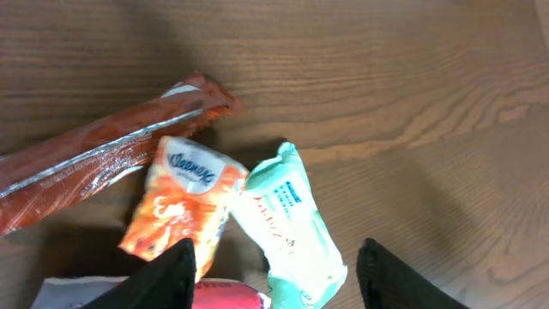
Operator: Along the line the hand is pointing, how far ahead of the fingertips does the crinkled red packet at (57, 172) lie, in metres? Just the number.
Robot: 0.052
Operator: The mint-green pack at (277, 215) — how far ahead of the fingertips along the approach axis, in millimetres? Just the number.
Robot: 80
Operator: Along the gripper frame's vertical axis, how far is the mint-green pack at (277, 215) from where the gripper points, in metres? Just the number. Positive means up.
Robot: -0.047
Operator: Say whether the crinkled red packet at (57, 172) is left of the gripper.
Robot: yes
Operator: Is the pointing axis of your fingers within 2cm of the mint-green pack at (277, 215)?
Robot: no
